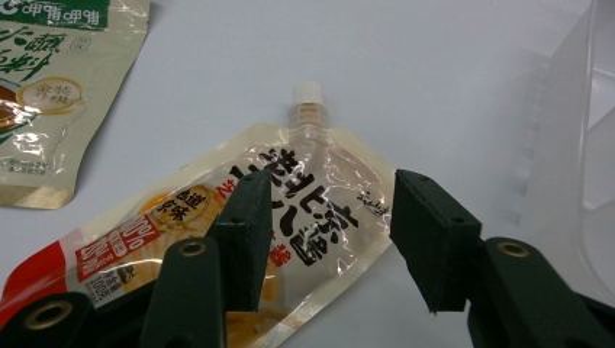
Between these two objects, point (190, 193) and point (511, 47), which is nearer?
point (190, 193)

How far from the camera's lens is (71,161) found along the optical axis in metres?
0.152

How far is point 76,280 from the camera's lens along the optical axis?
117mm

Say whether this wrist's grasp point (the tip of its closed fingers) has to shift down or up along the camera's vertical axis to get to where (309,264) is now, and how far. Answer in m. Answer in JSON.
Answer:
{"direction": "down", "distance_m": 0.032}

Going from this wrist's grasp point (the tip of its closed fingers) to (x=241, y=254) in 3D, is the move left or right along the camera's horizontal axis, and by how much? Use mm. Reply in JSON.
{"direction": "left", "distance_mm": 24}

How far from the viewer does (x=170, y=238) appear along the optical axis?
124mm

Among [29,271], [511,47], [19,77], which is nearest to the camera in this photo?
[29,271]

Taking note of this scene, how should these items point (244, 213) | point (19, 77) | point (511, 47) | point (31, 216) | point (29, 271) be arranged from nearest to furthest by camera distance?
point (244, 213) < point (29, 271) < point (31, 216) < point (19, 77) < point (511, 47)

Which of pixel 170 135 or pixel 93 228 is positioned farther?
pixel 170 135

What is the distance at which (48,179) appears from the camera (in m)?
0.146

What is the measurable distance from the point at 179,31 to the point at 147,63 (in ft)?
0.125

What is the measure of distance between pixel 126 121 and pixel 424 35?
217mm

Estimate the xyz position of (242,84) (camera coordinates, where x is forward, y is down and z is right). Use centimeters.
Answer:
(19.8, -5.6, -4.0)

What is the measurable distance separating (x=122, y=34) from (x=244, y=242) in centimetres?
21.2

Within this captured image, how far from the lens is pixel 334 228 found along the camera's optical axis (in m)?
0.144

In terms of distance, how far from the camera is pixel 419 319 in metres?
0.131

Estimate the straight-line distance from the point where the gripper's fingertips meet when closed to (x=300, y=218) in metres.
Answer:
0.036

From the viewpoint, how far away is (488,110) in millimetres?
203

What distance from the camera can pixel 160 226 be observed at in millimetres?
126

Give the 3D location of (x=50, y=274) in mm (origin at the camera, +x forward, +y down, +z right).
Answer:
(119, 39, -98)

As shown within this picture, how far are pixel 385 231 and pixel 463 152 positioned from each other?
0.075m

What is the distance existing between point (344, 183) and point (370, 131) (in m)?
0.047

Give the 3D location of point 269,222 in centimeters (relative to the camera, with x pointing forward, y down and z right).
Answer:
(9.5, 1.5, -1.1)

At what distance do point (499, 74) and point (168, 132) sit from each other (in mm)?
225

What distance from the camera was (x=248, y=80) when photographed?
0.201 m

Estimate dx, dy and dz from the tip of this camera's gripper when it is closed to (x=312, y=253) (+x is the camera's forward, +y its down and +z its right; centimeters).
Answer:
(2.3, 2.8, -0.6)

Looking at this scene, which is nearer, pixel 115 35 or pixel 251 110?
pixel 251 110
